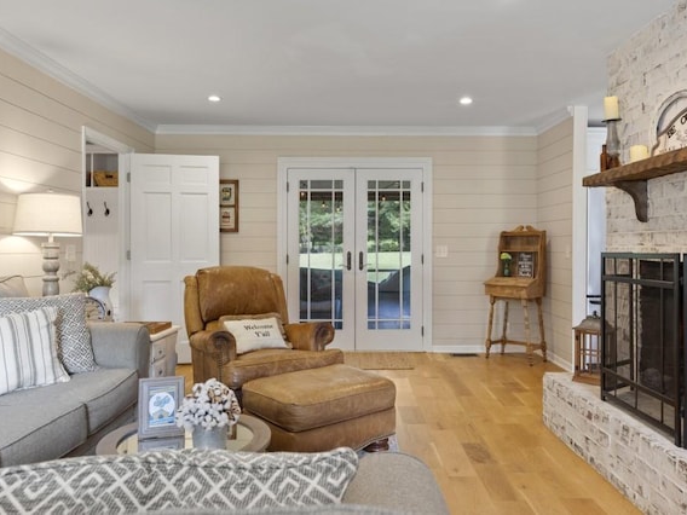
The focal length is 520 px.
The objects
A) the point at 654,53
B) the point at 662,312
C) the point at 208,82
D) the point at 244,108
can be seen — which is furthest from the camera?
the point at 244,108

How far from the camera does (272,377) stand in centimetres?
294

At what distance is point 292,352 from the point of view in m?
3.38

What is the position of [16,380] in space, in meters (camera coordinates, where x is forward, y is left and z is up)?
(2.43, 1.48, -0.56)

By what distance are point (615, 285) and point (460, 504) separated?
1.44 meters

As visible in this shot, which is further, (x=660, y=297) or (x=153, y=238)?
(x=153, y=238)

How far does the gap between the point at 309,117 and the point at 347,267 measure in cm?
164

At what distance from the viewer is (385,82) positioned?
4.18m

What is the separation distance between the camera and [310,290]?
5791 millimetres

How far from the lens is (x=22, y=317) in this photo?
2579mm

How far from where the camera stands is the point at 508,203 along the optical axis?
5737 millimetres

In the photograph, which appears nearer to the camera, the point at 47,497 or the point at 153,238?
the point at 47,497

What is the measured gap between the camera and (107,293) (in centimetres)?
386

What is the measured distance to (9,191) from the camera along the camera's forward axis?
3412mm

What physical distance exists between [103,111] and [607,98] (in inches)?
157

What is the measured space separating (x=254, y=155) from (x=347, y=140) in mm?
1028

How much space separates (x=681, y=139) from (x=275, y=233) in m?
4.03

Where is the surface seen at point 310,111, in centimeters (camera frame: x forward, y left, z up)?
(509, 32, 141)

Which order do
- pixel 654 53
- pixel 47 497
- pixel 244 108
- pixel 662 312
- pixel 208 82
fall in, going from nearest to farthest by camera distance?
pixel 47 497 → pixel 662 312 → pixel 654 53 → pixel 208 82 → pixel 244 108

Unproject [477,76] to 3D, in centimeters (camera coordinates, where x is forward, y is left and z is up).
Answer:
(403, -103, 140)

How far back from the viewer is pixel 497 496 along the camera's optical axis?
2429 mm

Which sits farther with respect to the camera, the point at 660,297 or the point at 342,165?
the point at 342,165

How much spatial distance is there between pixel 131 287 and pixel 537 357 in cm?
415
